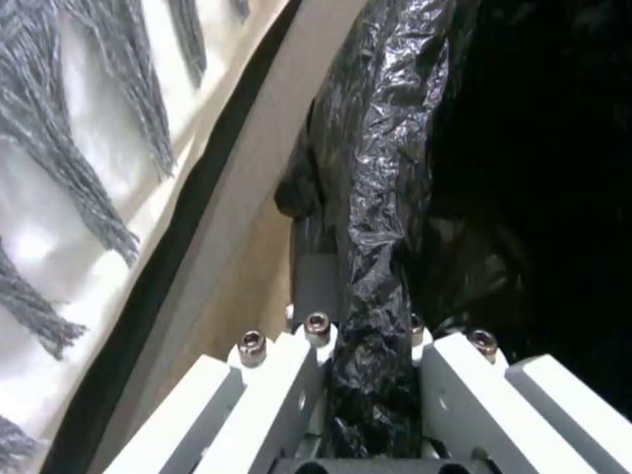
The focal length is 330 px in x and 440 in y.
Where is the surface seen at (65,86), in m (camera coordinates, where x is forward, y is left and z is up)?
(0.185, 0.142, 0.064)

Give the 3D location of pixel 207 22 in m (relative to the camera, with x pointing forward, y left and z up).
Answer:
(0.260, 0.086, 0.128)

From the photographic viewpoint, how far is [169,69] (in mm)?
239

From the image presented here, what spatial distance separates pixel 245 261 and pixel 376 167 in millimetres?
500

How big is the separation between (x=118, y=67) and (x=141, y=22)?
1.18 inches

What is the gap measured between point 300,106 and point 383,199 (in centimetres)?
57.9

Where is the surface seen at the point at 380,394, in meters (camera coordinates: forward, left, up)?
(0.087, -0.017, -0.032)

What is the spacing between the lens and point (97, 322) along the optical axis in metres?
0.221

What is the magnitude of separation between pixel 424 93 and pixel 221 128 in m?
0.334

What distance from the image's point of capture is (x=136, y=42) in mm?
214

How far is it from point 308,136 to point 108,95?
15.0 centimetres

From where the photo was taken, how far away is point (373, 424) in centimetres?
8.6

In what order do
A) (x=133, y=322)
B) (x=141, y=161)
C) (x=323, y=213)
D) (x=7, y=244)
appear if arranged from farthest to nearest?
(x=133, y=322)
(x=141, y=161)
(x=7, y=244)
(x=323, y=213)

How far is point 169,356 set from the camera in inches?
20.15

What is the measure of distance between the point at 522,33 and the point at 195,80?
223 mm

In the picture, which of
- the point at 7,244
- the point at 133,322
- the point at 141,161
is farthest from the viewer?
the point at 133,322

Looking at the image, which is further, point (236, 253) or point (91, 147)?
point (236, 253)

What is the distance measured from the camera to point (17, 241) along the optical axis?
0.575 ft

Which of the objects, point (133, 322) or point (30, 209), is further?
point (133, 322)

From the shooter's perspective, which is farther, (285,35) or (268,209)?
(268,209)

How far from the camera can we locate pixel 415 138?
0.104 metres

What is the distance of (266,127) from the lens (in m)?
0.561

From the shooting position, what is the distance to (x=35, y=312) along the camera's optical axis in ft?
0.569
